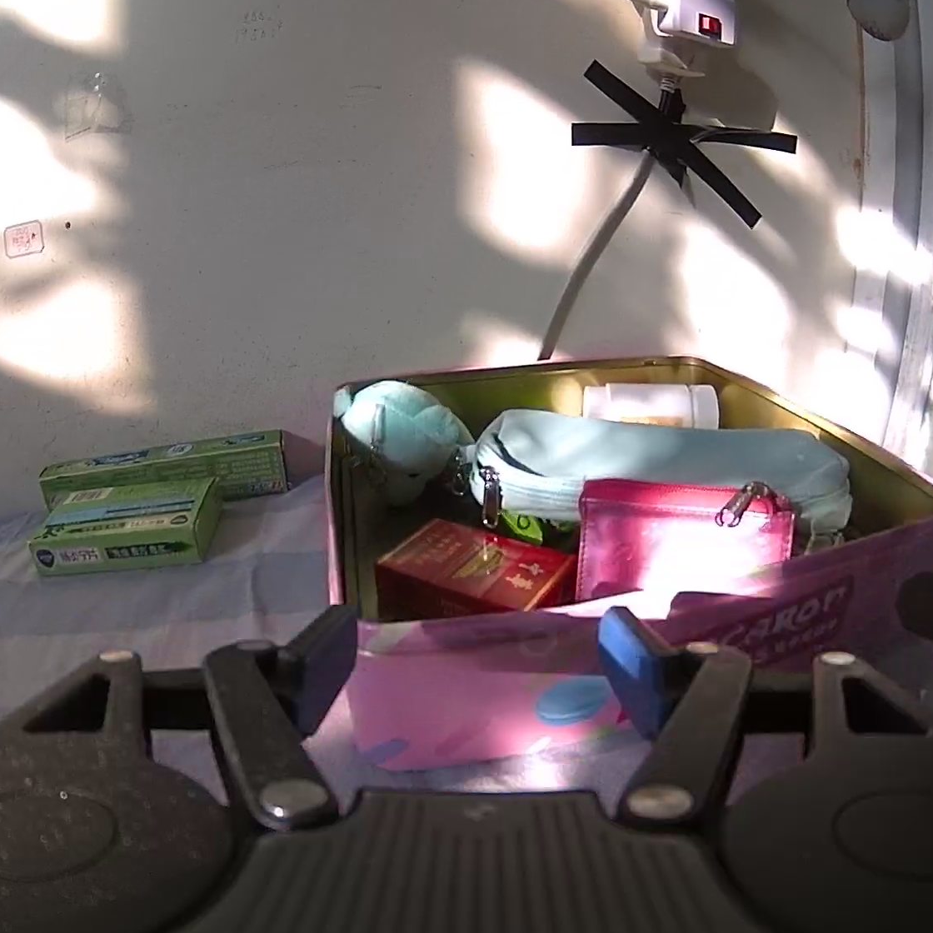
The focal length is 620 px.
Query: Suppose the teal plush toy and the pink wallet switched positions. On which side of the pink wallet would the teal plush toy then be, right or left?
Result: right
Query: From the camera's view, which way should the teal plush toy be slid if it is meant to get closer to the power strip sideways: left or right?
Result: right
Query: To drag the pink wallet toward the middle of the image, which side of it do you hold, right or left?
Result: left
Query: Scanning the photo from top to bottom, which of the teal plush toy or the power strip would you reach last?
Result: the teal plush toy
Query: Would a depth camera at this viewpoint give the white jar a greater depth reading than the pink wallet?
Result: yes
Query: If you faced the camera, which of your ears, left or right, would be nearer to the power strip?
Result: left
